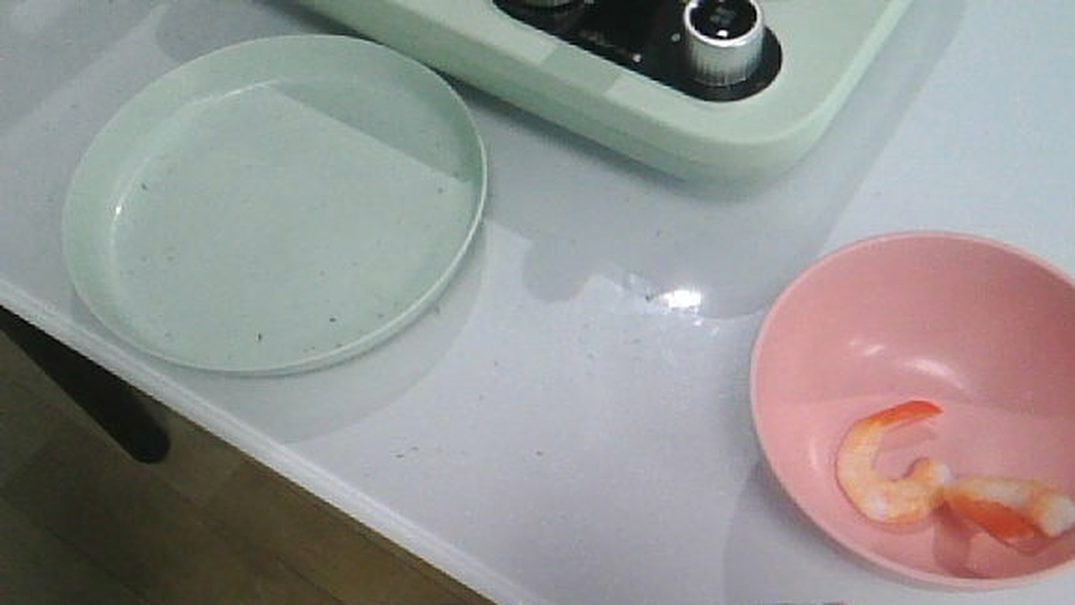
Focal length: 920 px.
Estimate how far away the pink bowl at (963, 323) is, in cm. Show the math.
True span ≈ 12.6 cm
Edge pixels: (876, 563), (1030, 254)
Span in pixels = √((1030 - 876)² + (563 - 254)²) = 345 px
Depth = focal length × true span / span in pixels = 920 × 12.6 / 345 = 33.6 cm
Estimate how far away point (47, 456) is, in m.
1.260
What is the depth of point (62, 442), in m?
1.269
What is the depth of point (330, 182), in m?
0.431
